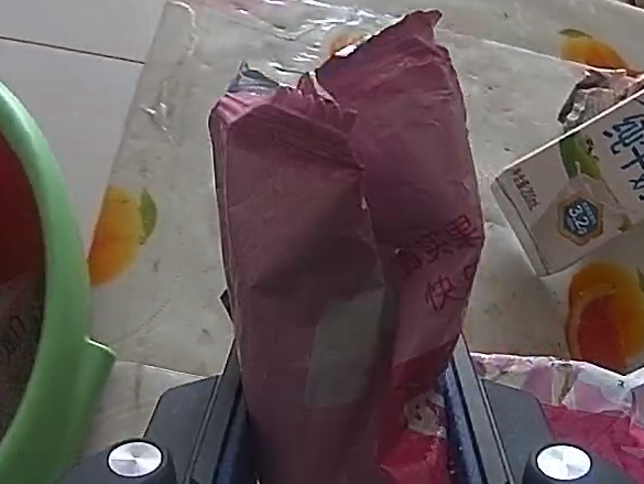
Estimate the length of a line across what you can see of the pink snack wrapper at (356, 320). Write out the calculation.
Real span ≈ 3.2 cm
Edges: (236, 337), (464, 306)
Span in pixels = sqrt((464 - 236)^2 + (337 - 306)^2) = 230 px
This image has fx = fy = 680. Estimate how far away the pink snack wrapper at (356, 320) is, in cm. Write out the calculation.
Depth = focal length * real span / span in pixels = 680 * 3.2 / 230 = 9.5 cm
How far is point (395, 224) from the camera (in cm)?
8.8
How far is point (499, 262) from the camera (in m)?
0.31
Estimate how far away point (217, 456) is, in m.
0.08
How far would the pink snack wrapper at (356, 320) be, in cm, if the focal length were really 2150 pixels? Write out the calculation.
Depth = focal length * real span / span in pixels = 2150 * 3.2 / 230 = 29.9 cm
